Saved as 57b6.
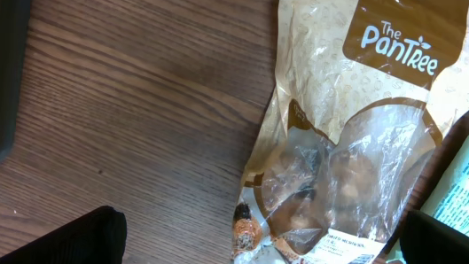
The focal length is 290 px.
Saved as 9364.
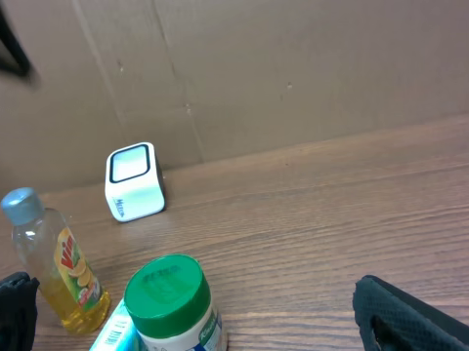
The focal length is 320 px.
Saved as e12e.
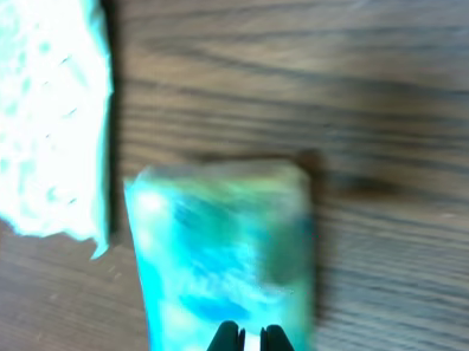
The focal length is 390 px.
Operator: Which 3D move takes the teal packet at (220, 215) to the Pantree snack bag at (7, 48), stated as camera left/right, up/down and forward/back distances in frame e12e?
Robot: 7.3 centimeters to the left, 5.6 centimeters up, 0.7 centimeters forward
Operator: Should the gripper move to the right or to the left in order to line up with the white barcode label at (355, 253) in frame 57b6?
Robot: Right
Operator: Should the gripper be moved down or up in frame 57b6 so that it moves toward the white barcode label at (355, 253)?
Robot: Down
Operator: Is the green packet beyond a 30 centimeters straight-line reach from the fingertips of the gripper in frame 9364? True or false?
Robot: False
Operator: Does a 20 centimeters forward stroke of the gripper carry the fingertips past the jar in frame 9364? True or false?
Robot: True
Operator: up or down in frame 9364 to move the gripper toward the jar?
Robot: Down
